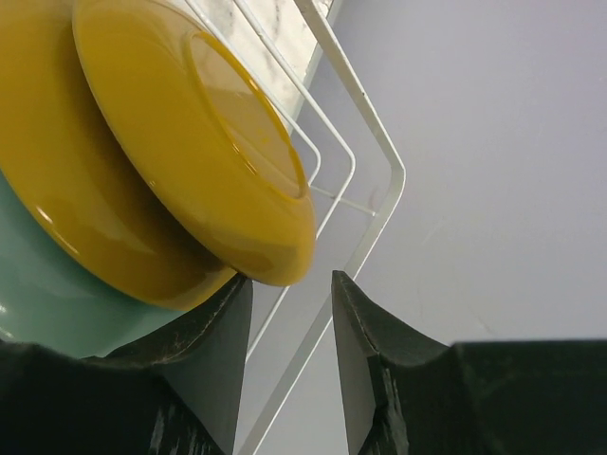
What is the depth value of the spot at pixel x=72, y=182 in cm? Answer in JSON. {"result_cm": 10.7}
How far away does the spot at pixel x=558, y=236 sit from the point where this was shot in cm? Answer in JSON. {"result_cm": 22.9}
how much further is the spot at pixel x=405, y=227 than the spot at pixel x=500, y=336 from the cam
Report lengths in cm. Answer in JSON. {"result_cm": 4.6}
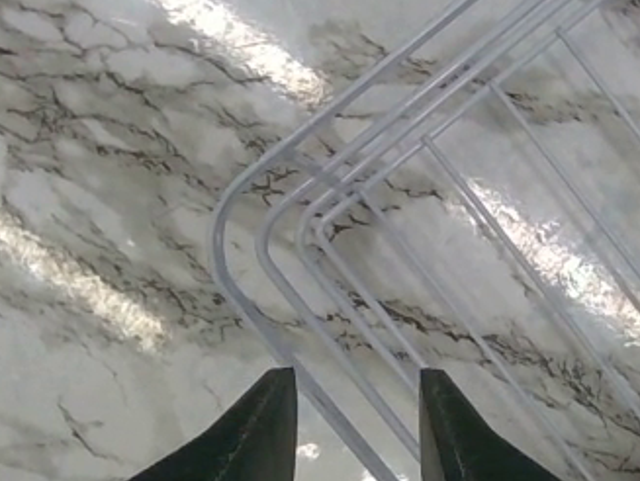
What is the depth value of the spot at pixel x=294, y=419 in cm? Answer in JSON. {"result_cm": 14.6}
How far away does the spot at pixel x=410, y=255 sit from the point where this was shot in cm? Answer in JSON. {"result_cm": 29.9}
